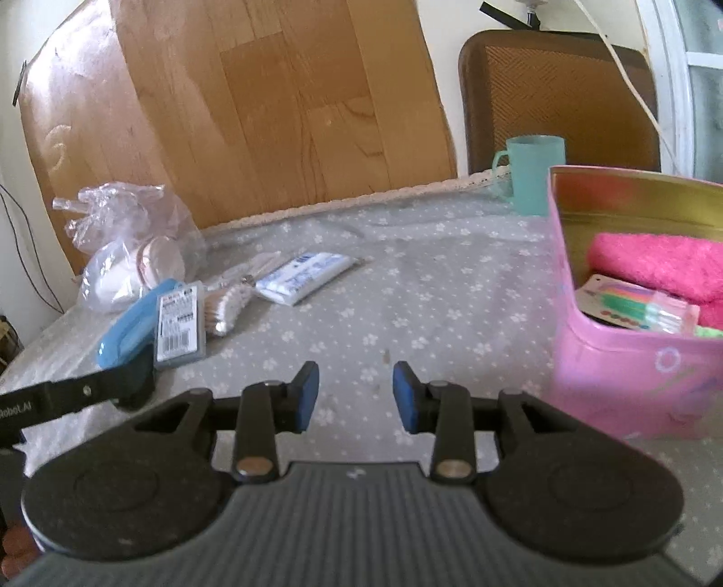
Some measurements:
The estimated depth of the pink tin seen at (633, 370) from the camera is 10cm.
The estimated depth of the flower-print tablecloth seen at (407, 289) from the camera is 29cm.
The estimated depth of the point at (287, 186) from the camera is 43cm.
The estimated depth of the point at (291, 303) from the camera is 31cm.
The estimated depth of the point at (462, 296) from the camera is 26cm.
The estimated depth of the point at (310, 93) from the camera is 36cm.
